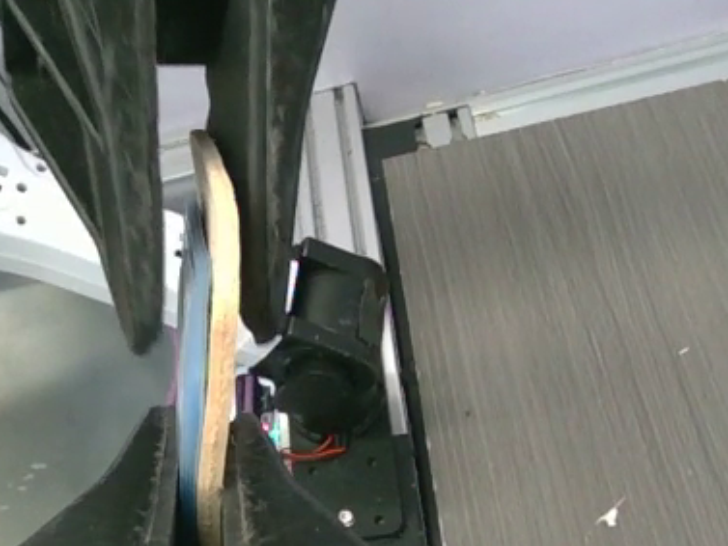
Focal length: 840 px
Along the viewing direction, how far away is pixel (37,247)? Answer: 41.0 cm.
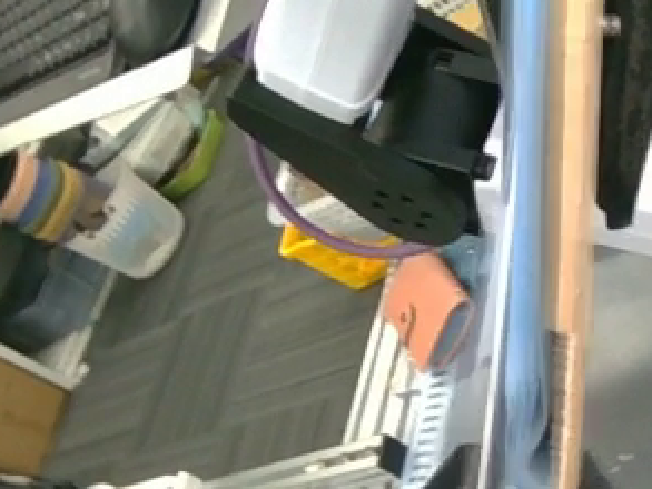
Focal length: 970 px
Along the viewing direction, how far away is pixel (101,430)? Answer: 334.3 cm.
